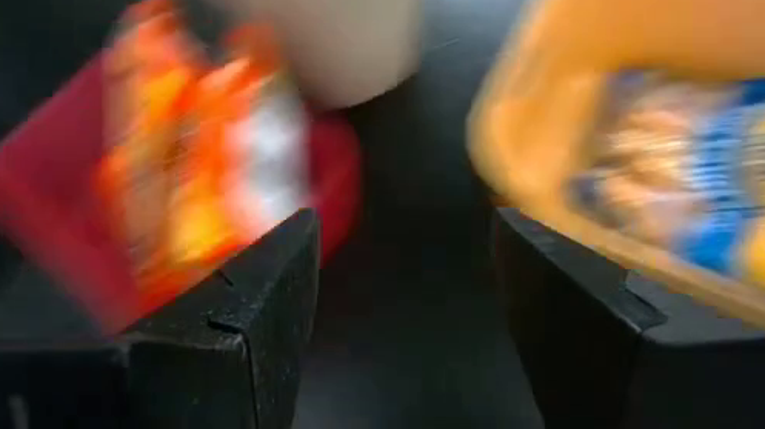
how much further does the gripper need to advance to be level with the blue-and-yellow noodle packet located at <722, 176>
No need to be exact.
11 cm from the fingertips.
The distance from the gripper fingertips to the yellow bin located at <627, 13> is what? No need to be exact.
The yellow bin located at <627, 13> is 22 cm away.
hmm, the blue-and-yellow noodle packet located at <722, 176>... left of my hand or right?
The answer is right.
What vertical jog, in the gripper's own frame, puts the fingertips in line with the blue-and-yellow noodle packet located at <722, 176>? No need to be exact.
The up/down move of the end effector in its own frame that lines it up with the blue-and-yellow noodle packet located at <722, 176> is 3 cm down.
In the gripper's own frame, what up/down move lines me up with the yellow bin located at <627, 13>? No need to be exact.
In the tool frame, the vertical correction needed to align with the yellow bin located at <627, 13> is 3 cm up.
